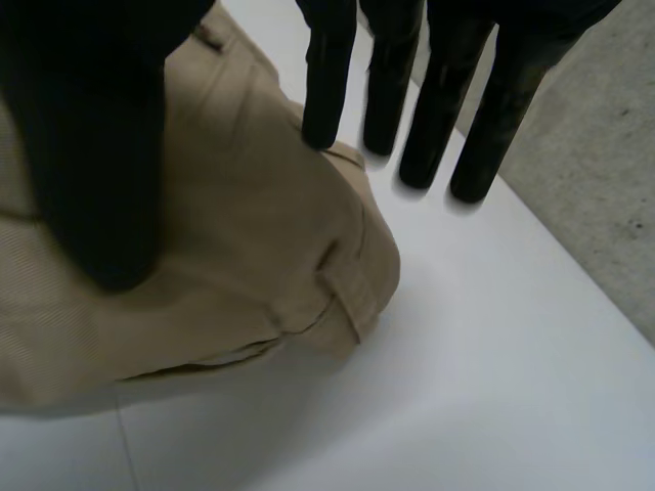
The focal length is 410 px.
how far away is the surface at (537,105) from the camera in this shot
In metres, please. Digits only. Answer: 0.537
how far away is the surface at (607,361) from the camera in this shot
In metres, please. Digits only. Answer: 0.388
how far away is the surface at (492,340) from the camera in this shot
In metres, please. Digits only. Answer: 0.339
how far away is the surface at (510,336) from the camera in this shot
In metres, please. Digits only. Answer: 0.350
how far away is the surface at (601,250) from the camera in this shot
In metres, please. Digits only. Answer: 0.489
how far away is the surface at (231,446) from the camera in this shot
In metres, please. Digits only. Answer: 0.219
